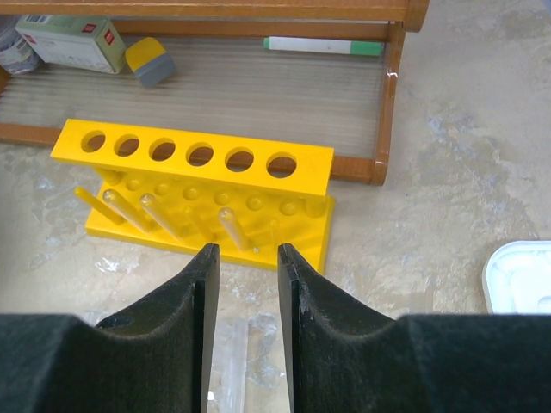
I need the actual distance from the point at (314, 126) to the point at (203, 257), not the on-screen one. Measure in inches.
Approx. 11.0 in
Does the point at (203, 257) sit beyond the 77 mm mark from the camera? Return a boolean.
True
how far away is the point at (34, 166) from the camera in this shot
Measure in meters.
Approx. 0.405 m
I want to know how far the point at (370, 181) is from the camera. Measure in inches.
Approx. 13.2 in
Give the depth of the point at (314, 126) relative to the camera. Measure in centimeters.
Approx. 37.7 cm
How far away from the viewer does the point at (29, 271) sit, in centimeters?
Approx. 35.4 cm
